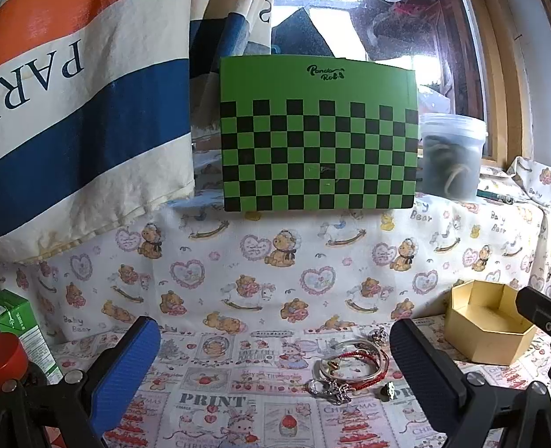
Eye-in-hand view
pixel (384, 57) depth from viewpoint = 131.4 cm
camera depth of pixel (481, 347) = 19.0 cm
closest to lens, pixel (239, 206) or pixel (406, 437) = pixel (406, 437)
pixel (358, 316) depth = 28.8 cm
